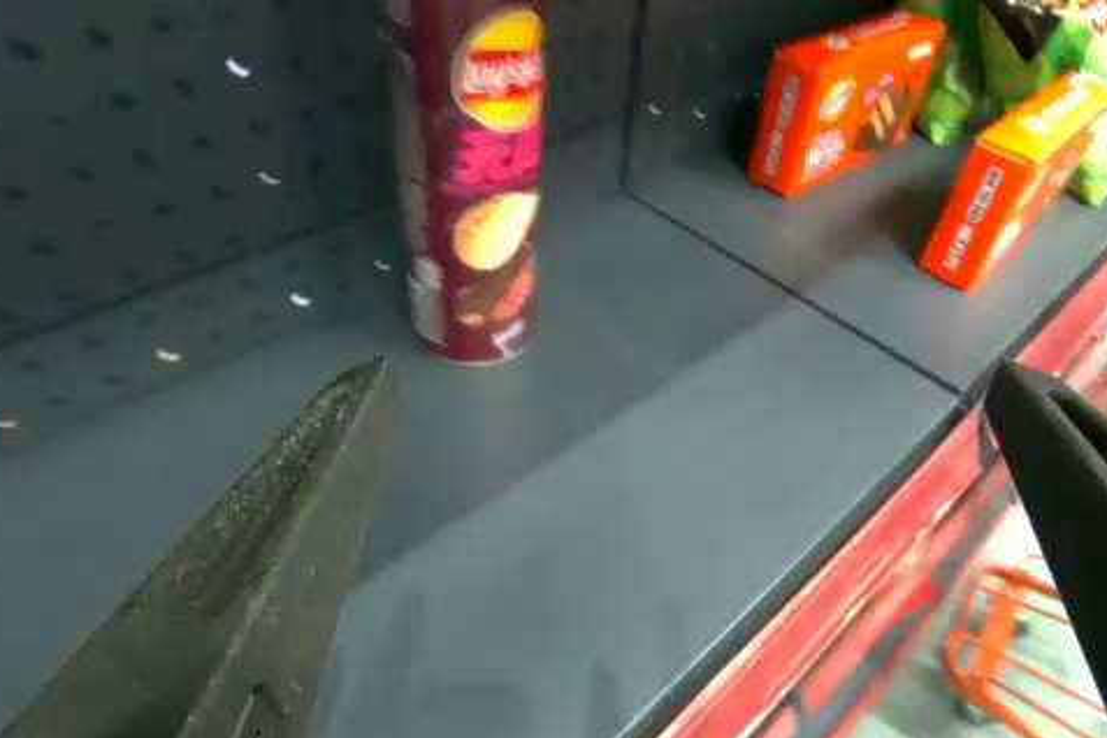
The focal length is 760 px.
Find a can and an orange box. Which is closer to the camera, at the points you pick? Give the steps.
Can: at (465, 42), depth ≈ 29.5 cm
Orange box: at (848, 80), depth ≈ 54.0 cm
Compare the depths: 29.5 < 54.0
Answer: can
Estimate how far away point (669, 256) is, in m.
0.498
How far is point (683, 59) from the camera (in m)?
0.523
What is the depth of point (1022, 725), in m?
1.262
